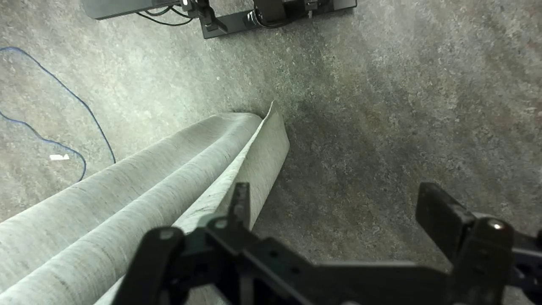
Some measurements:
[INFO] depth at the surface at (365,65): 1.28 meters.
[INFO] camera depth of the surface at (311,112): 1.35 meters.
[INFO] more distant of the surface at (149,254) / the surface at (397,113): The surface at (397,113).
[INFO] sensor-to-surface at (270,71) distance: 1.33 meters.
